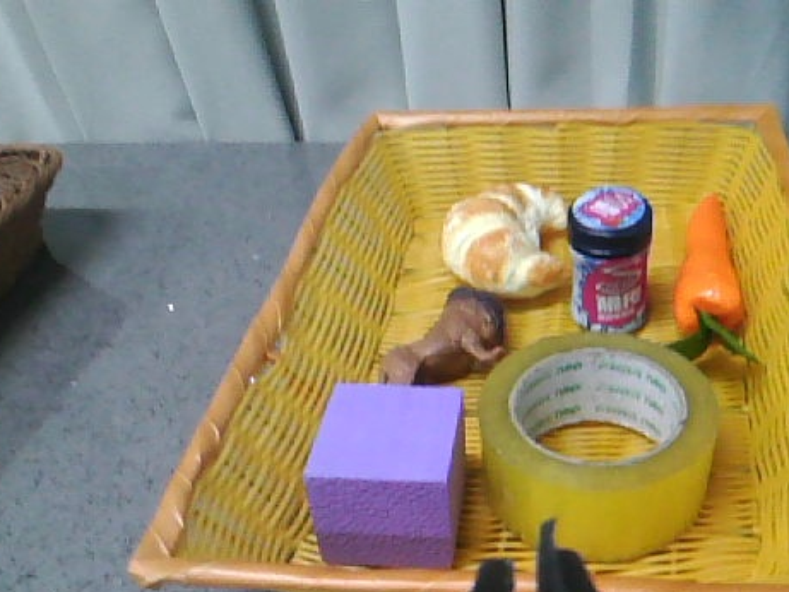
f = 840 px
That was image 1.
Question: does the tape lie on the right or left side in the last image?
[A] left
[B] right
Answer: [B] right

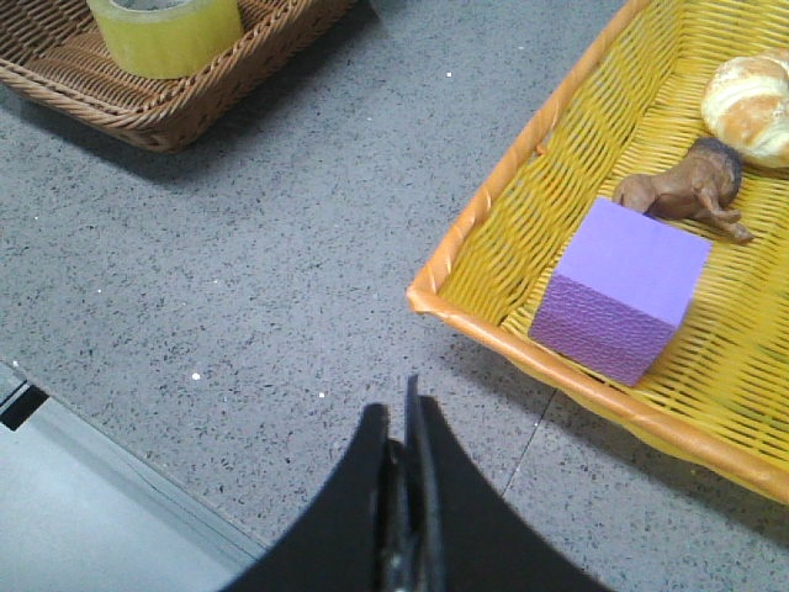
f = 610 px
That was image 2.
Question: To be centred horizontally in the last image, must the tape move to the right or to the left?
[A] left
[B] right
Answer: [B] right

